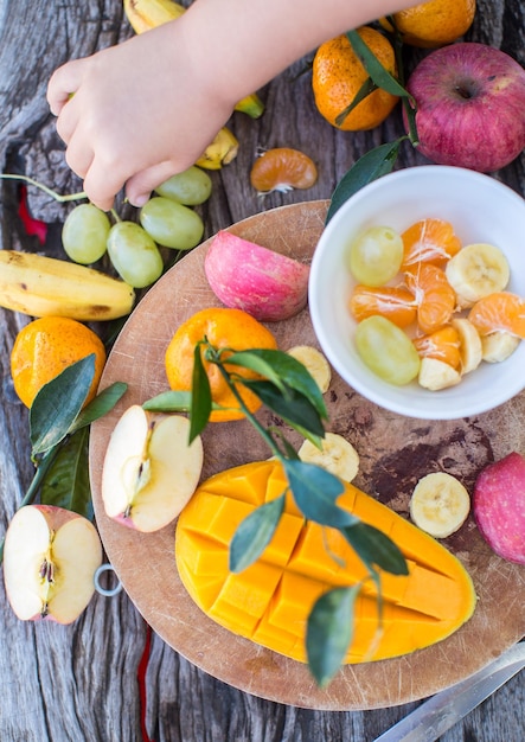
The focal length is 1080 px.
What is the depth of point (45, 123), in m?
0.536
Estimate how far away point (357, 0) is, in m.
0.437
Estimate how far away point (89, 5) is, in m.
0.542
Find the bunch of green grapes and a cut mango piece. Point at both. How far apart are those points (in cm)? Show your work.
Bunch of green grapes: at (143, 234), depth ≈ 51.3 cm
Cut mango piece: at (315, 571), depth ≈ 46.8 cm
Offset across the image ≈ 17.1 cm
Depth offset = 51.3 - 46.8 = 4.5 cm
Distance = √(offset across the image² + depth offset²) = √(17.1² + 4.5²) = 17.7 cm
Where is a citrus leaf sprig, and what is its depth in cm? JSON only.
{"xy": [302, 486], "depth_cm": 38.8}
